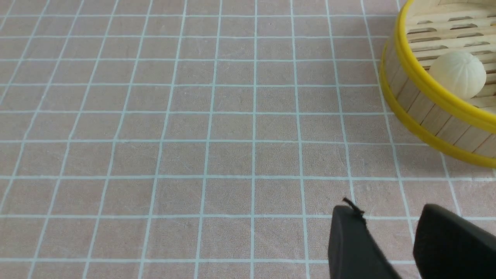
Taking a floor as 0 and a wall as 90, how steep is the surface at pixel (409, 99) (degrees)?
89
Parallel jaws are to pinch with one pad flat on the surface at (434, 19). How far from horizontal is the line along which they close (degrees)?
85
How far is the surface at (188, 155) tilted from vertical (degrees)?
90
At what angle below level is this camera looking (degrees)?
58
